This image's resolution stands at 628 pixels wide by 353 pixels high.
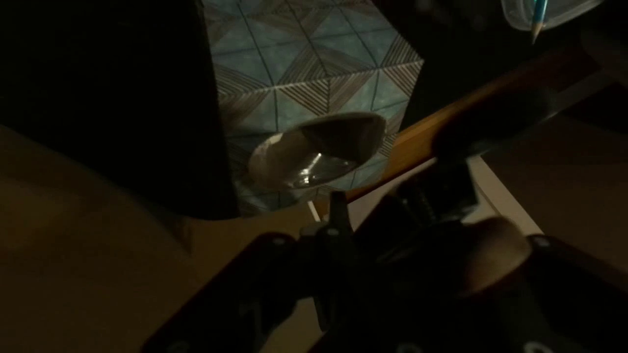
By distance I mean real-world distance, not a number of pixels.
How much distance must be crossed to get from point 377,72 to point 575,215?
7.127ft

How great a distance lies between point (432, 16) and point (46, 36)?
309 millimetres

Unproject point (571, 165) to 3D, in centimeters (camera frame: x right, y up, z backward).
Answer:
(145.9, 7.3, -205.8)

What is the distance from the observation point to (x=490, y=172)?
1954mm

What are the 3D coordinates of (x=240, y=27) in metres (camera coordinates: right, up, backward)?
(-0.042, 0.084, -0.200)

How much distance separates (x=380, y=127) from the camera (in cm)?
22.7

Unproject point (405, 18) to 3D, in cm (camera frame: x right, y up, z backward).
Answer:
(8.1, 14.5, -32.7)

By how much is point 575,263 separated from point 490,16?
1.093 ft

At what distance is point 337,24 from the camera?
205mm

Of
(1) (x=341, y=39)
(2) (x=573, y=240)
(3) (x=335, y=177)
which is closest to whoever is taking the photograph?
(1) (x=341, y=39)

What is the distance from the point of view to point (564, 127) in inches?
86.50

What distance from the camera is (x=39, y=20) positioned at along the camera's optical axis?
229mm

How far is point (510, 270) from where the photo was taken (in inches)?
3.84

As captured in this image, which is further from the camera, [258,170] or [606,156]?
[606,156]

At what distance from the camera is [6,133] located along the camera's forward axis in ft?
0.888

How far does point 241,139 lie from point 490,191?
1930 millimetres

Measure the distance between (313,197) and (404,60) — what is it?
0.112 meters

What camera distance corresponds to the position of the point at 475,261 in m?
0.104

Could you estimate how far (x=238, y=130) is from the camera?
18.6 cm

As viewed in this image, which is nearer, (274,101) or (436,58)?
(274,101)

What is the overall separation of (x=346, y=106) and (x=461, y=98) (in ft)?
1.023

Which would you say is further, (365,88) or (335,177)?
(335,177)

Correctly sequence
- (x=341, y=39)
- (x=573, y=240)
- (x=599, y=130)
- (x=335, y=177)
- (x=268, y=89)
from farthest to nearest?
(x=599, y=130) → (x=573, y=240) → (x=335, y=177) → (x=341, y=39) → (x=268, y=89)
